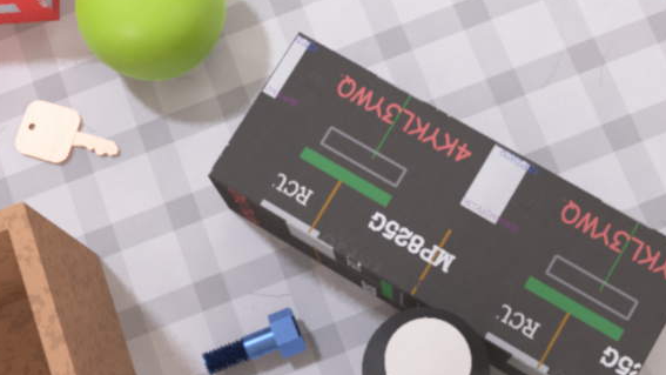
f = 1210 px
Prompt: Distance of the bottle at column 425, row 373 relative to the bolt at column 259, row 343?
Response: 14.6 cm

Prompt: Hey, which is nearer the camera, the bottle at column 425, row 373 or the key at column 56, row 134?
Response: the bottle

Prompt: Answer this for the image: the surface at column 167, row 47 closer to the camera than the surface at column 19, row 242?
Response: no

